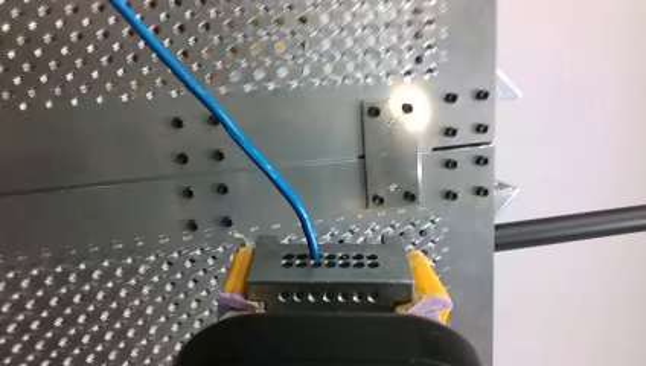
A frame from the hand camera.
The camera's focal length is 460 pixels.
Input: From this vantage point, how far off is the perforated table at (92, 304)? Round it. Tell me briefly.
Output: The distance from the camera to the perforated table at (92, 304) is 42 centimeters.
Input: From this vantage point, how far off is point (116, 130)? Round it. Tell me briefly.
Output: The distance from the camera to point (116, 130) is 38 centimeters.
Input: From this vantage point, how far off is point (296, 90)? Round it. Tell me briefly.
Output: The distance from the camera to point (296, 90) is 40 centimeters.
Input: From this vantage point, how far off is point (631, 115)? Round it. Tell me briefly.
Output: The distance from the camera to point (631, 115) is 47 centimeters.
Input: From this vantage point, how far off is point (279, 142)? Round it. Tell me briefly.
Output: The distance from the camera to point (279, 142) is 40 centimeters.
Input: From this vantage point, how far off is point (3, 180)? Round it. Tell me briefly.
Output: The distance from the camera to point (3, 180) is 38 centimeters.
